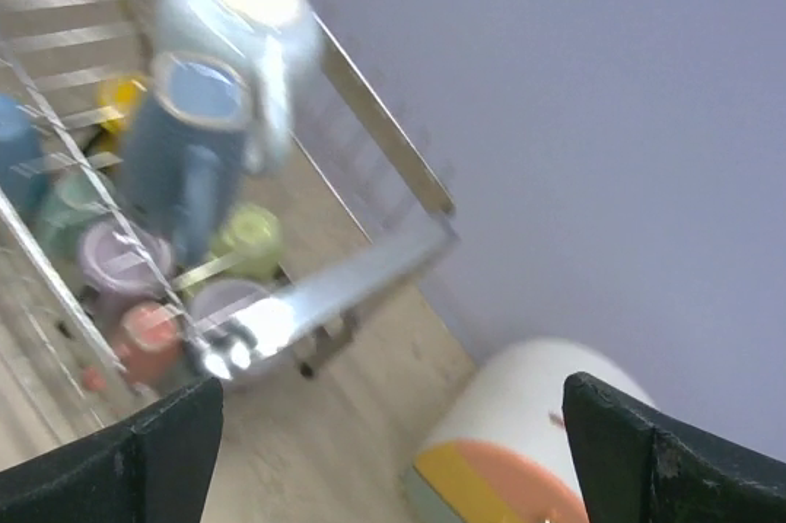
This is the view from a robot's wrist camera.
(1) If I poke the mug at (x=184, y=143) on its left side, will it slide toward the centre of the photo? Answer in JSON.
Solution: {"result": "yes"}
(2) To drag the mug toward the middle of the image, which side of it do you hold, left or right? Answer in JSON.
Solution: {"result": "right"}
